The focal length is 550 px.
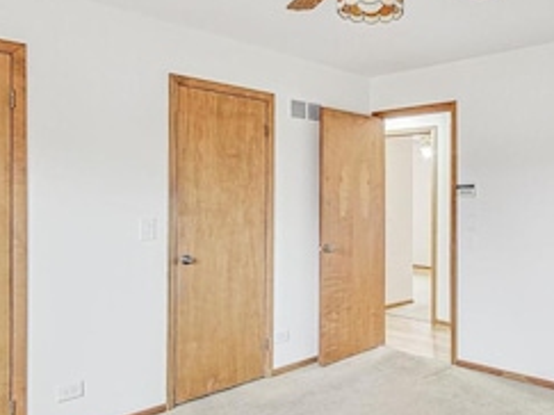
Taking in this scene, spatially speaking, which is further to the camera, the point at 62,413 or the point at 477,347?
the point at 477,347

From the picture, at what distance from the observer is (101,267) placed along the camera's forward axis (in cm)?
345

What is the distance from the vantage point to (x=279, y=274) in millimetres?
4314

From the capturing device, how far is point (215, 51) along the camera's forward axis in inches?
156

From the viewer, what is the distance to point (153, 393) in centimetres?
360

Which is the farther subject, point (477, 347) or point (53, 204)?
point (477, 347)

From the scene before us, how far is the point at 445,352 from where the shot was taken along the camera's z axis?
481 centimetres

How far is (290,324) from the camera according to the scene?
4.39m

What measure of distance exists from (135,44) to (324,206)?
1.81 metres

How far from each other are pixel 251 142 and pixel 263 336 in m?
1.46

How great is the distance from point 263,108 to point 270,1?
1.05 meters

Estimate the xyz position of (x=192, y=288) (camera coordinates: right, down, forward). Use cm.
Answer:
(-53, 56, 380)

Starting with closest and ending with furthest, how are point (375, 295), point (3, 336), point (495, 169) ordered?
point (3, 336) → point (495, 169) → point (375, 295)

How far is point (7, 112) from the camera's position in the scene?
312 cm

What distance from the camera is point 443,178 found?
6.79 metres

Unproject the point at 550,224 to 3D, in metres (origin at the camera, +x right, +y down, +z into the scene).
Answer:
(2.02, 0.13, 3.73)

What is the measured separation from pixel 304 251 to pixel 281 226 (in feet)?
1.03

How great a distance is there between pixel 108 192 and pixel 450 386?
8.83 feet

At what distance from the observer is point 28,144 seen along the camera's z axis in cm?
318

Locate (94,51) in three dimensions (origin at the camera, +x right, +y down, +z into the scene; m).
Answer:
(-1.01, -0.89, 3.44)

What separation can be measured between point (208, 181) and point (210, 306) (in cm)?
87

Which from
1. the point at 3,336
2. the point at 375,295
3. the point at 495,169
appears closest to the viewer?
the point at 3,336
